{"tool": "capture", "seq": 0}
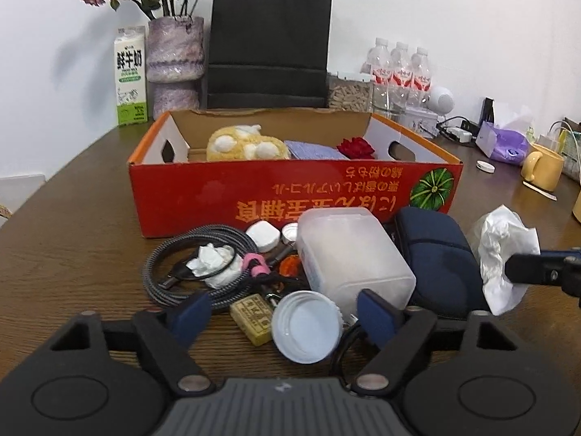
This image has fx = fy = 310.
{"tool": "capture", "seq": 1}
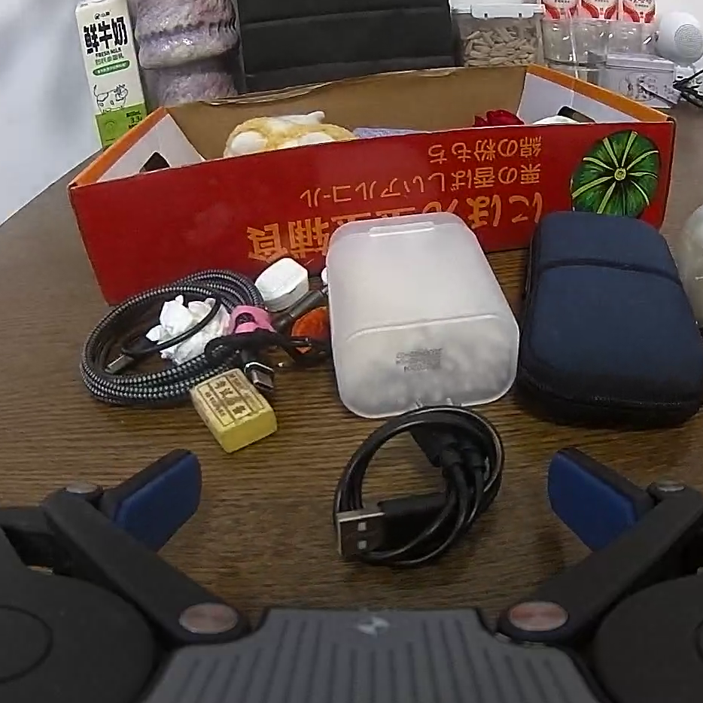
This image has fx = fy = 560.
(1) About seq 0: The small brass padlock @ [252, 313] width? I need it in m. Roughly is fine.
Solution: 0.02 m
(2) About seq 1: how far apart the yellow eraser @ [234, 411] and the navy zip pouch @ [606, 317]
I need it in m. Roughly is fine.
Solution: 0.14 m
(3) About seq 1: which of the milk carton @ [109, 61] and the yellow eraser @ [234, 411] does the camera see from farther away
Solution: the milk carton
